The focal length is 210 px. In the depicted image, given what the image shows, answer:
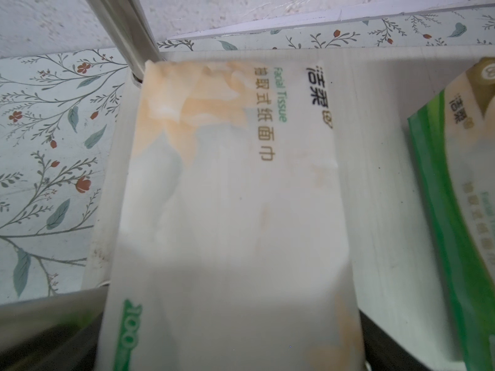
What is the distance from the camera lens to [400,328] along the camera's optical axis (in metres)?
0.107

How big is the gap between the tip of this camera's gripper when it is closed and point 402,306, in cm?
8.4

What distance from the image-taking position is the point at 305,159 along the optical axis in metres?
0.077

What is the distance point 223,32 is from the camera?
25.5 centimetres

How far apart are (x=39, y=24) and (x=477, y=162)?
42.9 centimetres

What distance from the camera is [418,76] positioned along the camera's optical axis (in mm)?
148

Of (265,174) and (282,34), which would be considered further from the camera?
(282,34)

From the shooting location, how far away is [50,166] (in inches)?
8.03

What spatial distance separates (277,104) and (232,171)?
32 millimetres

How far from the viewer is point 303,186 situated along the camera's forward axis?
2.90 inches

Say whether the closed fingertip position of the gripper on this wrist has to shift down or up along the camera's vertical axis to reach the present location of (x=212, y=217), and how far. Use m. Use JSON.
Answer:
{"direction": "up", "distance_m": 0.040}

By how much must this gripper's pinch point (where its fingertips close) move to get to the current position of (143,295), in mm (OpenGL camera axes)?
(-25, 20, 37)

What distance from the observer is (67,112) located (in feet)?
0.732

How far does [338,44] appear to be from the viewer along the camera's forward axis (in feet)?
0.796

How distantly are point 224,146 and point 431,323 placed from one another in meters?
0.129

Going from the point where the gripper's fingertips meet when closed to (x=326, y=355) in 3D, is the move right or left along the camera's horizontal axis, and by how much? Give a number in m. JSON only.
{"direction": "right", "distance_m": 0.027}

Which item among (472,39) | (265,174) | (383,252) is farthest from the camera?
(472,39)

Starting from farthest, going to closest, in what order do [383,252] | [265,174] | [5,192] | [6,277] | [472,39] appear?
[472,39]
[5,192]
[6,277]
[383,252]
[265,174]

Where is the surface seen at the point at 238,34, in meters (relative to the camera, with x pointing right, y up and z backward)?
(-0.011, 0.172, -0.251)

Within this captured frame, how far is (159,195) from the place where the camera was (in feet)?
0.225

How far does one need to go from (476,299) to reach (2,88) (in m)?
0.450

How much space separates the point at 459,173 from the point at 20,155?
0.361 m

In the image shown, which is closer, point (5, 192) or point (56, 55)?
point (5, 192)

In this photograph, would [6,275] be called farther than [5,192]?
No

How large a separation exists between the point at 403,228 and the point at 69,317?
0.165 meters

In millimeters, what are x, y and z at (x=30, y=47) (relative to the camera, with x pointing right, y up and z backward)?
(-284, 170, -254)

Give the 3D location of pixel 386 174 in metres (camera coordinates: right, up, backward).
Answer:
(0.083, 0.006, -0.129)
